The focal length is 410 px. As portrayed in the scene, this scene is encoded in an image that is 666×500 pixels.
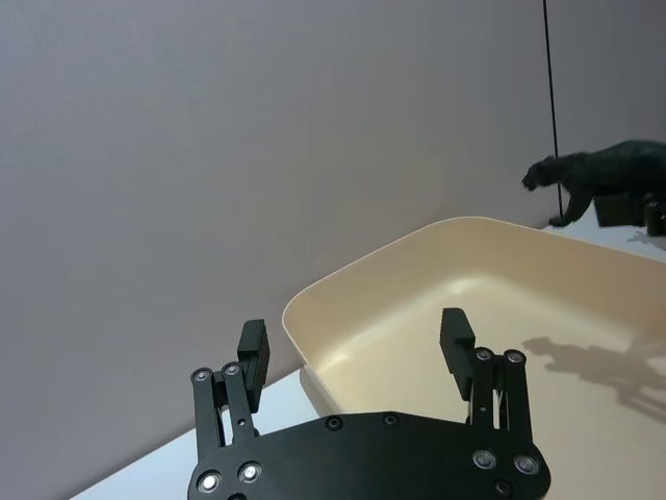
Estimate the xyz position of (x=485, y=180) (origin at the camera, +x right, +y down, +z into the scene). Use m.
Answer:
(0.182, -0.085, 0.486)

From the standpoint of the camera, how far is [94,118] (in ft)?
0.930

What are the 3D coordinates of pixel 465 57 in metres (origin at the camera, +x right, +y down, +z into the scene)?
(0.139, -0.202, 0.424)

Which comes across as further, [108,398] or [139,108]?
[108,398]

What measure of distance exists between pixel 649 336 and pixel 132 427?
43.7 centimetres

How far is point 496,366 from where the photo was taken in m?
0.149

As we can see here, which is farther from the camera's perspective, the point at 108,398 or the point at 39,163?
the point at 108,398

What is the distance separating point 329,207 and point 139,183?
0.167 meters

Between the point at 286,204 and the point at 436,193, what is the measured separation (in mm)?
179

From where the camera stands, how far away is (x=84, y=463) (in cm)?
34.7

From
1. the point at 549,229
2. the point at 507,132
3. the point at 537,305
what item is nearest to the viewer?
the point at 537,305

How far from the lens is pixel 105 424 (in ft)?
1.141

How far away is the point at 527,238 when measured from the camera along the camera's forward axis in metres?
0.393

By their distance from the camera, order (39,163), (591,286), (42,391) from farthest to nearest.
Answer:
(591,286) > (42,391) > (39,163)

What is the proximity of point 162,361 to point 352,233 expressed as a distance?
212mm

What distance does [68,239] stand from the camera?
0.296 meters

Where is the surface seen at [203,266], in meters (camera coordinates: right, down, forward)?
(-0.110, 0.012, 0.352)

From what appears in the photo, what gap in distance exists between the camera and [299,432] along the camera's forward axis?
0.397 feet

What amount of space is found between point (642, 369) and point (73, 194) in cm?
44.2

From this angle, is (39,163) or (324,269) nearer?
(39,163)

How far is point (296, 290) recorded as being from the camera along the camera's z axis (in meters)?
0.403

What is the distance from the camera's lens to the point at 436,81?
41.5 cm

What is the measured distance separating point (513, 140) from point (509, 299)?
0.200m
